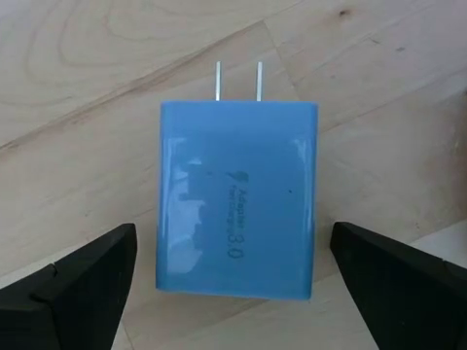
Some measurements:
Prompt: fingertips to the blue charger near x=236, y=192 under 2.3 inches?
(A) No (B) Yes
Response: (B)

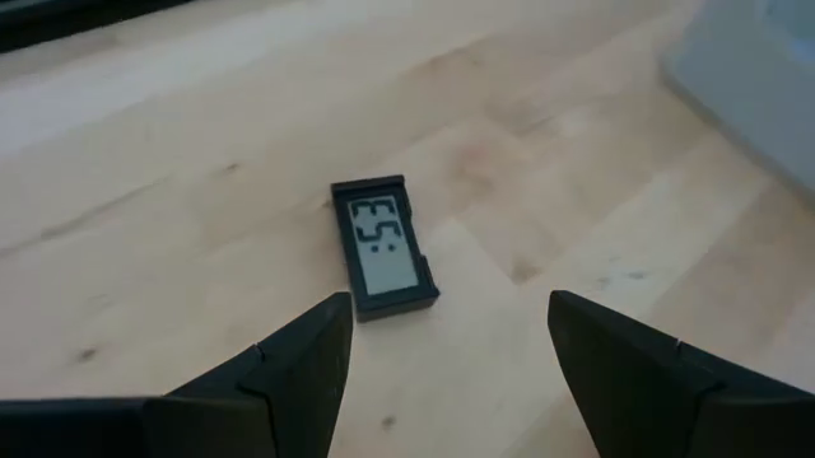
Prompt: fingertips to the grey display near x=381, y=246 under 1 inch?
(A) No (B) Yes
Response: (A)

